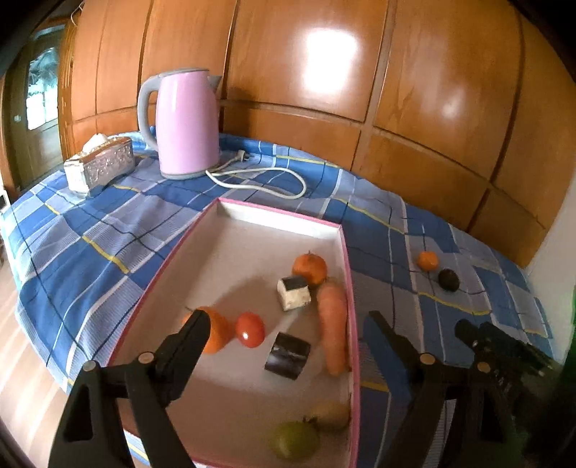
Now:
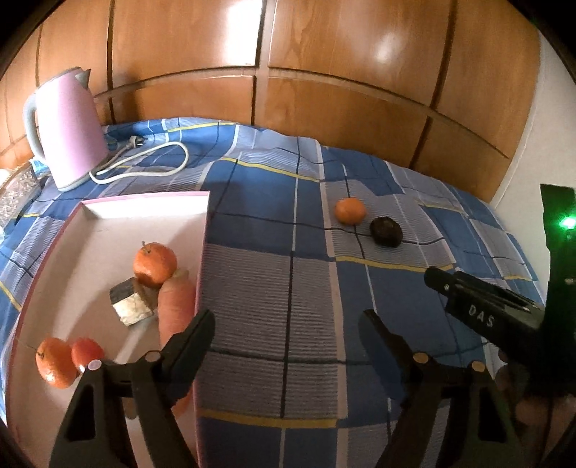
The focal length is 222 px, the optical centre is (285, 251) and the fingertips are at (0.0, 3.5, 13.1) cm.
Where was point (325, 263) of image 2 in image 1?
[411, 295]
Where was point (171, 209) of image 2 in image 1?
[303, 230]
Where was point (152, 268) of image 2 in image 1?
[315, 271]
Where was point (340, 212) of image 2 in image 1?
[421, 261]
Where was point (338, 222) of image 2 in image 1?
[418, 267]
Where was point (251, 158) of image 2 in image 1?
[357, 203]
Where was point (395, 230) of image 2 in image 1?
[455, 280]
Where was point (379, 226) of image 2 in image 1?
[445, 275]
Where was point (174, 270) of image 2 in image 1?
[326, 277]
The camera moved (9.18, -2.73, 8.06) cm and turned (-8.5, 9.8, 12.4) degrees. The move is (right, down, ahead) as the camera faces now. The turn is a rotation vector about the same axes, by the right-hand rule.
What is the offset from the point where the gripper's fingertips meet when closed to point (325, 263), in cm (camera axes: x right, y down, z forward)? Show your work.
Same point in image 1: (411, 295)
Lens distortion: too large to triangulate
Depth by eye ≈ 21.6 cm
Right of the camera = (x - centre x) * depth / focal length = (325 - 285) * 21.6 / 222 = 3.9 cm
Down from the camera = (y - centre y) * depth / focal length = (263 - 251) * 21.6 / 222 = 1.2 cm
From the fingertips = (right, down, depth) - fingertips = (3.9, 1.2, 21.6) - (0.0, 3.5, 13.1) = (3.9, -2.3, 8.5) cm
Would the fingertips close on that exact spot? no
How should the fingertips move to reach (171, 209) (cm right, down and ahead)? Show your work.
Same point in image 1: (303, 230)
Lens distortion: too large to triangulate
Depth by eye ≈ 22.2 cm
Right of the camera ≈ -12.8 cm
Down from the camera ≈ -4.6 cm
From the fingertips = (right, down, depth) - fingertips = (-12.8, -4.6, 22.2) - (0.0, 3.5, 13.1) = (-12.8, -8.1, 9.1) cm
Would the fingertips close on that exact spot? no
